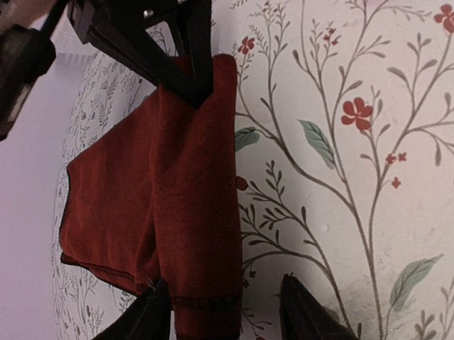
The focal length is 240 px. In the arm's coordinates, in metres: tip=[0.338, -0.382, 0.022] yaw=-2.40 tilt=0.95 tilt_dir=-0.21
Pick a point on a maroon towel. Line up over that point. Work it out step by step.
Maroon towel: pixel (186, 241)
Spot straight below the gripper: (225, 288)
Gap right in the picture ≈ -0.013 m
Gap up in the picture ≈ 0.021 m
Picture right, in the arm's axes = (cos(yaw), sin(yaw)) = (cos(-2.40), sin(-2.40)) = (-0.737, -0.675)
Picture up, in the arm's axes = (-sin(yaw), cos(yaw)) = (0.675, -0.737)
Move = gap right × picture right + gap up × picture up = -0.013 × (-0.737, -0.675) + 0.021 × (0.675, -0.737) = (0.024, -0.007) m
Target = tip + move = (0.338, -0.382) + (0.024, -0.007) = (0.362, -0.389) m
Length of the move = √(0.024² + (-0.007)²) = 0.025 m
Already lined up (within 0.02 m)? 0.025 ≥ 0.02, so no
